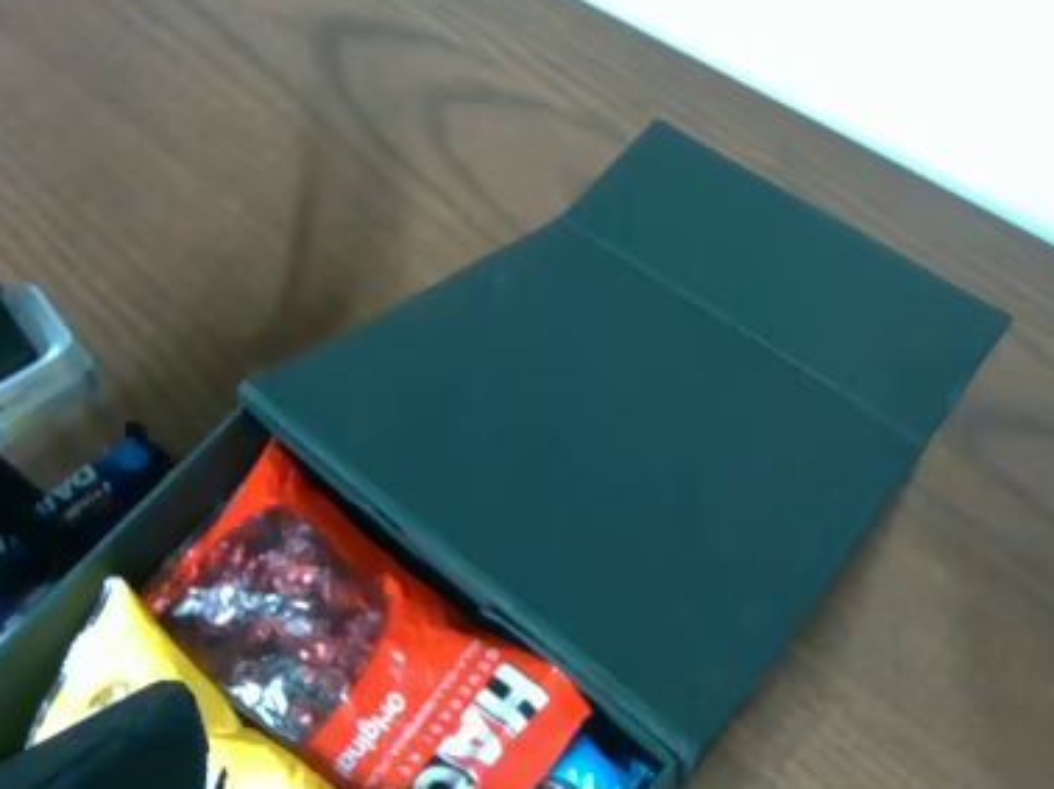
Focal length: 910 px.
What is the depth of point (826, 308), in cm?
41.1
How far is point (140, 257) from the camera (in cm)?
44.8
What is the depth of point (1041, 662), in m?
0.344
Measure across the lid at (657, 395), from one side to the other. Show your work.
Real size ≈ 20.0 cm
Opposite edges: (480, 261), (855, 546)
Apparent size = √((855 − 480)² + (546 − 261)²) = 471 px
